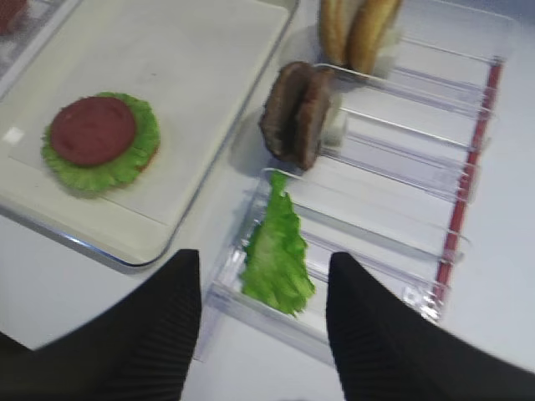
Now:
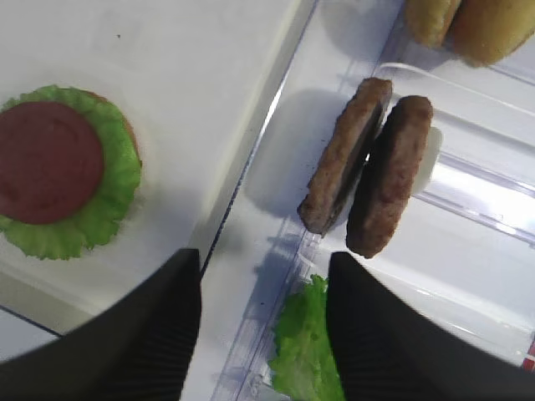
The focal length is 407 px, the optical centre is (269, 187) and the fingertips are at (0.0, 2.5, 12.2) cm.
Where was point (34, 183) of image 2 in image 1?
[87, 140]
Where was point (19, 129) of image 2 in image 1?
[84, 110]
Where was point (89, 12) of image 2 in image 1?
[137, 62]
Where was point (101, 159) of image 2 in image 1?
[134, 129]
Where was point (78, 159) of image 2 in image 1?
[120, 129]
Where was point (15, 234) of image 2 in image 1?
[65, 175]
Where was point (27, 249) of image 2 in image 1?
[71, 184]
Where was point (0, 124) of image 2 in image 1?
[72, 108]
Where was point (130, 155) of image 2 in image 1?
[153, 129]
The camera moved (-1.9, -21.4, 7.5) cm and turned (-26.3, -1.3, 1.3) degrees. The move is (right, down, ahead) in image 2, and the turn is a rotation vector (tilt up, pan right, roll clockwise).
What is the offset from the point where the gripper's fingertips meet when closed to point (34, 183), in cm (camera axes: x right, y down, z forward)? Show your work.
In image 1: (87, 140)
Lens distortion: small
Without the rotation = (87, 140) rotated by (26.3, 1.3, -1.3) degrees = (63, -69)
Shift in y = -69 - 183 = -252 px
Pixels from centre = -69 - 187 = -256 px
Depth = (focal length * move down - pixels from centre * move ahead) / shift = (407 * (-21.4) - (-256) * 7.5) / (-252) = (-8709.8 - (-1920)) / (-252) = -6789.8 / (-252) = 26.9 cm
Right of the camera = (x - centre x) * depth / focal length = (34 - 269) * 26.9 / 407 = -15.5 cm
Down from the camera = (y - centre y) * depth / focal length = (183 - 187) * 26.9 / 407 = -0.3 cm
Offset = (right, down, depth) - fingertips = (-15.5, -0.3, 26.9) - (0.0, 2.5, 12.2) = (-15.5, -2.8, 14.7) cm
Between the fingers? no
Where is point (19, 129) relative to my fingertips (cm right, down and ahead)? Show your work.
In image 1: (84, 110)
Lens distortion: small
Without the rotation = (84, 110) rotated by (26.3, 1.3, -1.3) degrees = (51, -112)
Shift in y = -112 - 129 = -241 px
Pixels from centre = -112 - 187 = -299 px
Depth = (focal length * move down - pixels from centre * move ahead) / shift = (407 * (-21.4) - (-299) * 7.5) / (-241) = (-8709.8 - (-2242.5)) / (-241) = -6467.3 / (-241) = 26.8 cm
Right of the camera ≈ -16.3 cm
Down from the camera ≈ -3.8 cm
Offset = (right, down, depth) - fingertips = (-16.3, -3.8, 26.8) - (0.0, 2.5, 12.2) = (-16.3, -6.3, 14.6) cm
Between the fingers? no
